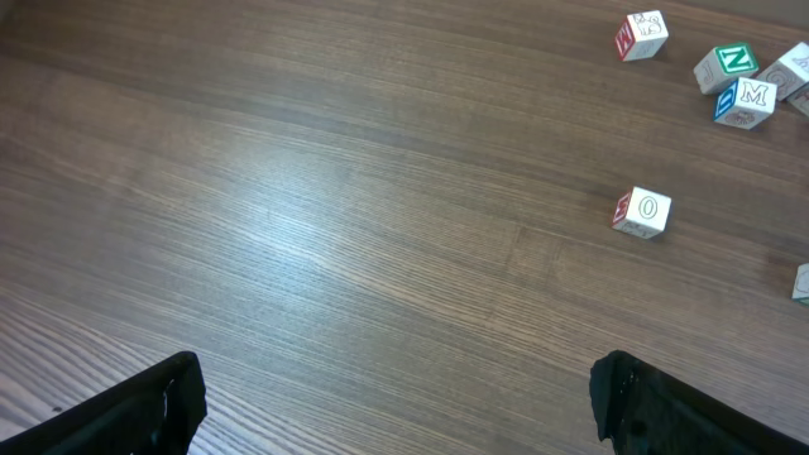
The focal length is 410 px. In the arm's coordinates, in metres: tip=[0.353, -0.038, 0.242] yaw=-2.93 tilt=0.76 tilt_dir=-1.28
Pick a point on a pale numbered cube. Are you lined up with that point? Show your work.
Pale numbered cube: at (746, 101)
Going straight down, the gripper lands at: (424, 362)
Gap right in the picture: about 0.278 m
Gap up in the picture: about 0.215 m
Picture right, in the arm's axes = (cos(yaw), sin(yaw)) = (cos(-2.93), sin(-2.93)) = (-0.978, -0.210)
Picture up, in the arm's axes = (-sin(yaw), cos(yaw)) = (0.210, -0.978)
Move = gap right * picture right + gap up * picture up = 0.278 * (-0.978, -0.210) + 0.215 * (0.210, -0.978) = (-0.227, -0.269) m
New position = tip + move = (0.353, -0.038) + (-0.227, -0.269) = (0.126, -0.307) m
Distance to move = sqrt((-0.227)^2 + (-0.269)^2) = 0.352 m
Lined up (within 0.02 m)? 0.352 >= 0.02, so no
